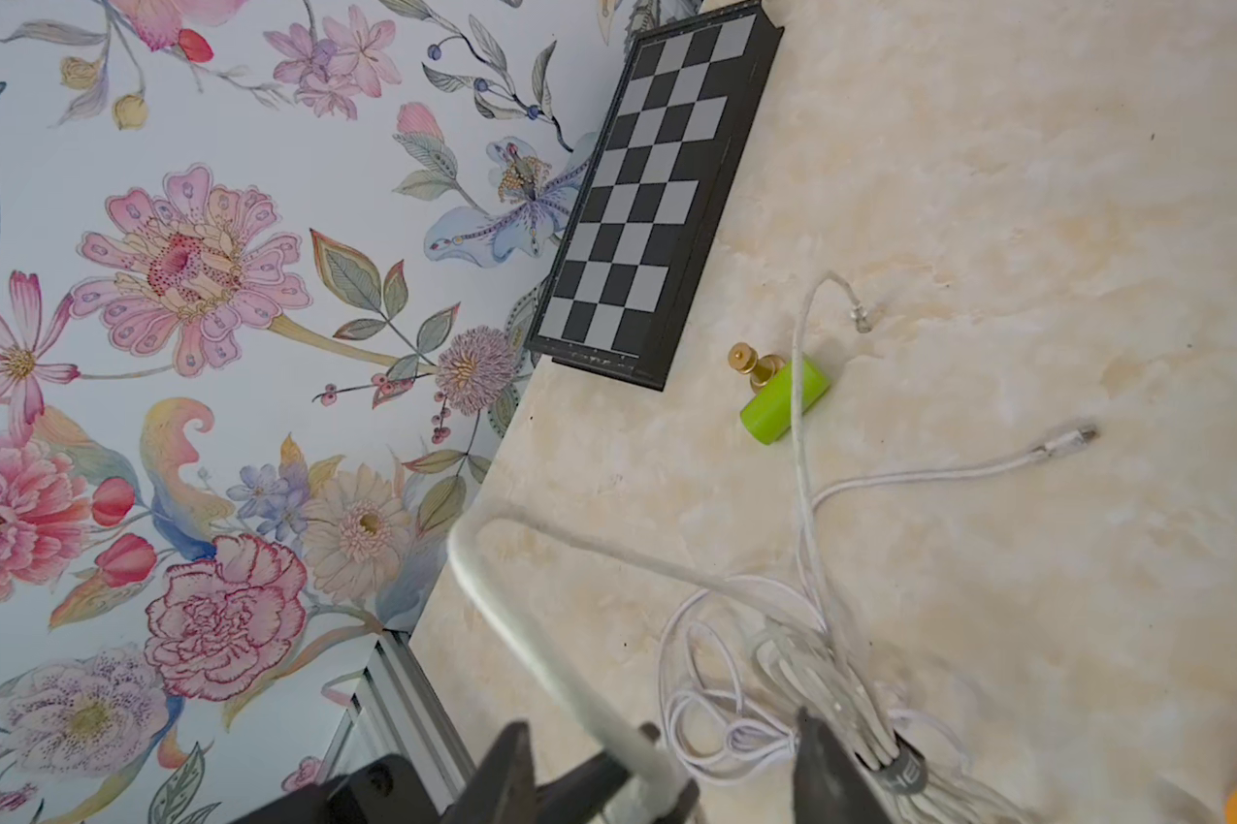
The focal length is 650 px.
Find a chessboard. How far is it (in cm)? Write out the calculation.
Location: (648, 210)
Endpoints: (592, 370), (713, 11)
Span in pixels = √((713 − 592)² + (370 − 11)²) = 379 px
Actual span ≈ 31.5 cm
Distance from the camera = focal length × actual span / span in pixels = 650 × 31.5 / 379 = 54.0 cm
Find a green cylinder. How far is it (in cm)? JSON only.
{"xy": [764, 416], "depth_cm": 42.9}
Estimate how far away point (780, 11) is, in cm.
57.5
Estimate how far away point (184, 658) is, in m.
0.588
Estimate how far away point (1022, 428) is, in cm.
34.7
